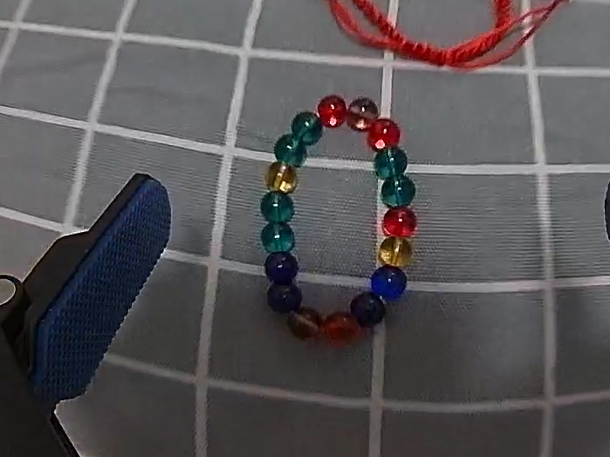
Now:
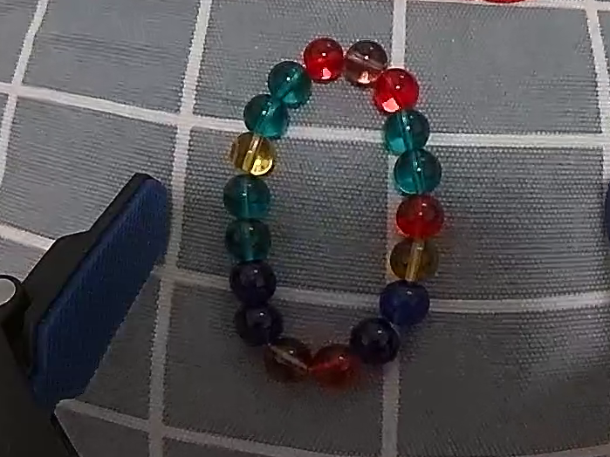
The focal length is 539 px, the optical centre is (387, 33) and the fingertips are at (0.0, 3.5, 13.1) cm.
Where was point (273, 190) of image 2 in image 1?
[295, 202]
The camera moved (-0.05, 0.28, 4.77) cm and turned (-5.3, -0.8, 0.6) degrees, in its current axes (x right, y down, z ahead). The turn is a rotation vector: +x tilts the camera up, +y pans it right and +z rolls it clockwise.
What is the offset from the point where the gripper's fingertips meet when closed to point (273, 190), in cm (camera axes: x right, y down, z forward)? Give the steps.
In image 1: (295, 202)
Lens distortion: too large to triangulate
Depth by eye ≈ 11.0 cm
Right of the camera ≈ -2.5 cm
Down from the camera ≈ 3.3 cm
From the fingertips = (right, down, depth) − fingertips = (-2.5, 3.3, 11.0) − (0.0, 3.5, 13.1) = (-2.5, -0.2, -2.1) cm
Between the fingers? maybe
